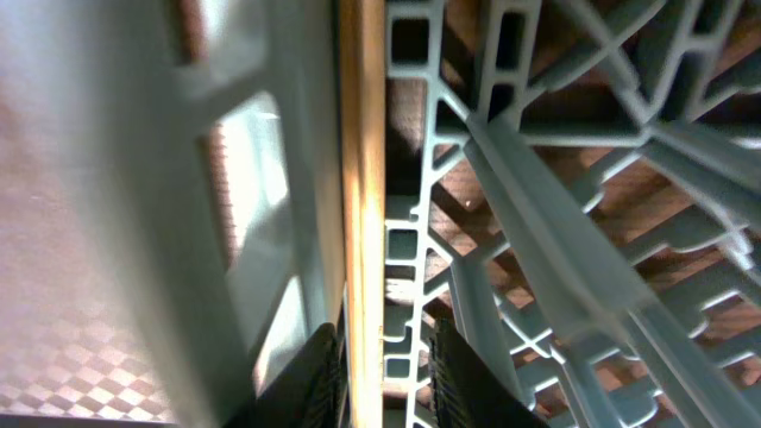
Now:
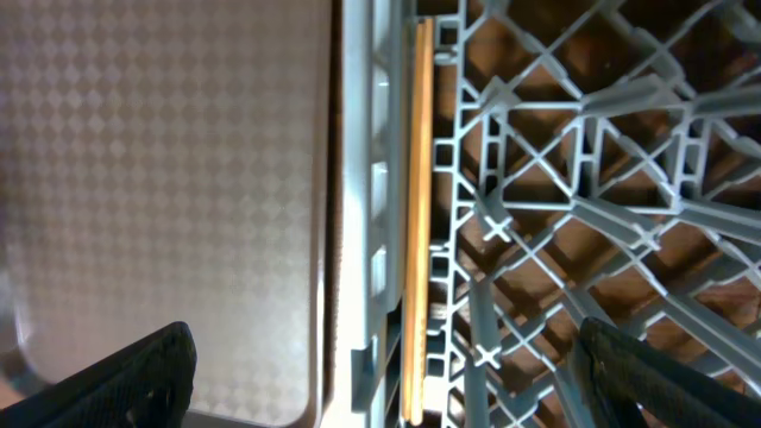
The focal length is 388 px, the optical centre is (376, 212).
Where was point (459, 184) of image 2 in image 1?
[439, 103]
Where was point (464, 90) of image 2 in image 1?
out of view
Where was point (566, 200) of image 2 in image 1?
[636, 129]
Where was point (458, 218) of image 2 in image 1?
[435, 165]
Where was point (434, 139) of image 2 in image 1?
[389, 5]
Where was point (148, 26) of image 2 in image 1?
out of view
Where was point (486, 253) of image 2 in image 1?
[474, 207]
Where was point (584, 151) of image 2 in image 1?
[696, 31]
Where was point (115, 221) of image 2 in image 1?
out of view
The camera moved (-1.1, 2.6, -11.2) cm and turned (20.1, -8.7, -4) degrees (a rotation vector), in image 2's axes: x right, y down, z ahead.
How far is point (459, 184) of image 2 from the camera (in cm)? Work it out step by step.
In image 1: (439, 103)
Lens distortion: small
Corrected for the turn = (439, 103) rotated by (-20.1, 8.7, 4) degrees = (502, 247)
Disparity in y = 247 - 184 = 63 px
Pixels from centre = 247 - 212 = 35 px
Depth = (focal length * move down - pixels from centre * move ahead) / disparity = (388 * 2.6 - 35 * (-11.2)) / 63 = (1008.8 - (-392)) / 63 = 1400.8 / 63 = 22.2 cm
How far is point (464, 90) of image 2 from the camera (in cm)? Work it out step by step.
In image 1: out of view, so can't triangulate
Depth by eye ≈ 21.8 cm
